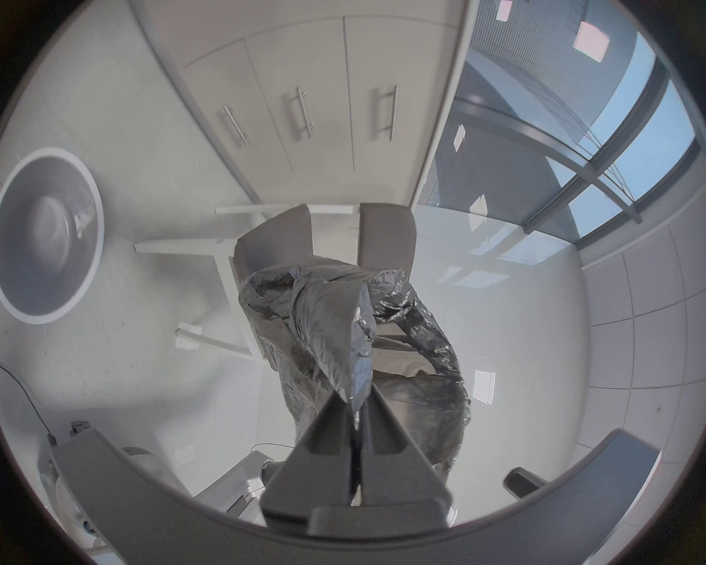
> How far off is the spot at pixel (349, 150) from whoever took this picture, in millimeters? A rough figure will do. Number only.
498
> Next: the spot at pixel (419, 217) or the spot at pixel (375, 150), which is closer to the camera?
spot at pixel (375, 150)
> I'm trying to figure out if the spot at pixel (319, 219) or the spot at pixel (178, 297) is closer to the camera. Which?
spot at pixel (178, 297)
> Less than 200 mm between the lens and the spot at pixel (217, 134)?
No.
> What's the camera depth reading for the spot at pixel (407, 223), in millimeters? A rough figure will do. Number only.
583
